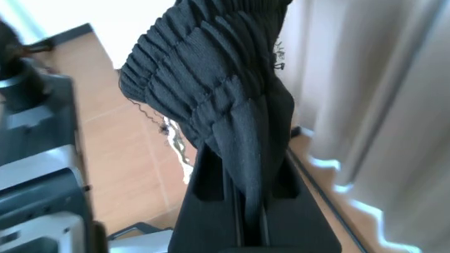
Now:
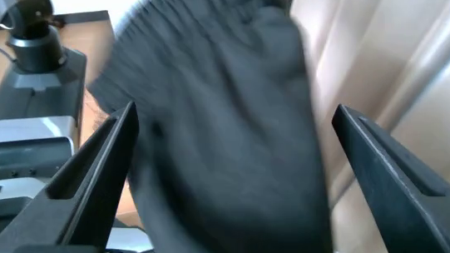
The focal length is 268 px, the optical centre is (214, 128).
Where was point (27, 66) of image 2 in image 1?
[15, 104]
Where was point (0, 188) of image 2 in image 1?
[18, 233]
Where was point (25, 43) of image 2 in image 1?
[7, 83]
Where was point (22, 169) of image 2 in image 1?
[36, 208]
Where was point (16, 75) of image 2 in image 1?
[8, 116]
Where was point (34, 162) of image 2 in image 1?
[45, 199]
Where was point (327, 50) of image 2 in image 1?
[317, 6]
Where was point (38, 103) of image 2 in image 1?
[35, 139]
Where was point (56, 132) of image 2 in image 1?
[58, 165]
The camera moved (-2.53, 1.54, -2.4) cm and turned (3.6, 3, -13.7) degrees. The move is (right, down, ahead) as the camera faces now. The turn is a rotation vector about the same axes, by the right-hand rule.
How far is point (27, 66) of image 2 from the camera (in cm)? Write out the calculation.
In image 1: (15, 104)
Lens distortion: small
Corrected for the turn = (15, 104) rotated by (-3.6, -3, 13.7) degrees = (4, 71)
Disparity in x = 4 - 27 = -23 px
Pixels from centre = 4 - 214 = -210 px
Depth = (focal length * move right - pixels from centre * move ahead) / disparity = (268 * (-2.53) - (-210) * (-2.4)) / (-23) = (-678.04 - 504) / (-23) = -1182.04 / (-23) = 51.4 cm
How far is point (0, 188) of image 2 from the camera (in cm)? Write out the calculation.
In image 1: (18, 233)
Lens distortion: small
Corrected for the turn = (18, 233) rotated by (-3.6, -3, 13.7) degrees = (-32, 203)
Disparity in x = -32 - 0 = -32 px
Pixels from centre = -32 - 214 = -246 px
Depth = (focal length * move right - pixels from centre * move ahead) / disparity = (268 * (-2.53) - (-246) * (-2.4)) / (-32) = (-678.04 - 590.4) / (-32) = -1268.44 / (-32) = 39.6 cm
